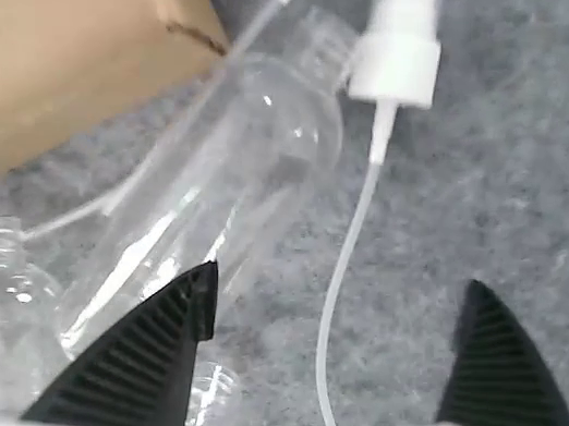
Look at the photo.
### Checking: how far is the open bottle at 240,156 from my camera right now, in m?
It's about 0.158 metres away.

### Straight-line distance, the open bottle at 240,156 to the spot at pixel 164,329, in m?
It comes to 0.069 metres.

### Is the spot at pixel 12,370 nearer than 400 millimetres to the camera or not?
Yes

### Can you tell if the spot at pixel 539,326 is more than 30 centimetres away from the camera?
No

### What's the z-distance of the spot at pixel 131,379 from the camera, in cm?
Its depth is about 9.1 centimetres.

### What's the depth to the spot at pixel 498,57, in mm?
Estimated at 144 millimetres.

